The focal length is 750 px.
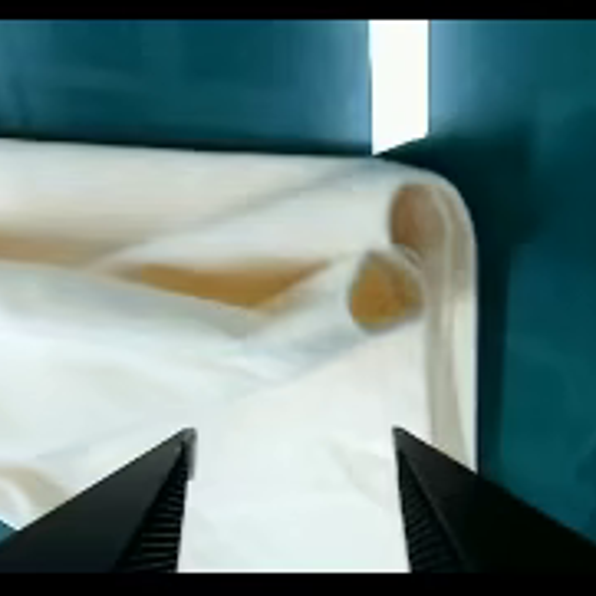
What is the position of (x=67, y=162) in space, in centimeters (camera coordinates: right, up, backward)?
(-7.6, 4.5, -24.8)

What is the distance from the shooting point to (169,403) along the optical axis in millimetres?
277

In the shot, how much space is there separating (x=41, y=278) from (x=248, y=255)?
3.42 inches

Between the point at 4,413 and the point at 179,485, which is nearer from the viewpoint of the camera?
the point at 179,485

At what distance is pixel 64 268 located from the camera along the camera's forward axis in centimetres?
26.3

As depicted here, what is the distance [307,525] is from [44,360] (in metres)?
0.121

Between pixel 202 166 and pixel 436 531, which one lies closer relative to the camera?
pixel 436 531

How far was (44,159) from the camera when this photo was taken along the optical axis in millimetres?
251

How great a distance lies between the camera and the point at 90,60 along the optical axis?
235mm

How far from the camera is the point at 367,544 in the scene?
27.1 cm

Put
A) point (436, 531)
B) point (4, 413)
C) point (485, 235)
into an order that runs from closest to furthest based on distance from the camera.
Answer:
point (436, 531)
point (485, 235)
point (4, 413)

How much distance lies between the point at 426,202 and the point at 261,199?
1.90 inches

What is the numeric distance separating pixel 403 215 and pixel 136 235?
0.090 m

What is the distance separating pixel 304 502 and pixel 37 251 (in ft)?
0.435

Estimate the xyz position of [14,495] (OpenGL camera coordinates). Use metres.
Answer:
(-0.139, -0.097, -0.359)

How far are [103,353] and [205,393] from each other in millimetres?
41

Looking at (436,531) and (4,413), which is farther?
(4,413)

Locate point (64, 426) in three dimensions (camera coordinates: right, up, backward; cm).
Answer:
(-9.8, -5.4, -31.1)

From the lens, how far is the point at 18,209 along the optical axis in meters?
0.262

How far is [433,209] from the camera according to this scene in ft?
0.659

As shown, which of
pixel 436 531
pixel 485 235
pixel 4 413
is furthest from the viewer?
pixel 4 413

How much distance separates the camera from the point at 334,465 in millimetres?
259

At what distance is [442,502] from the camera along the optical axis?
0.128 m
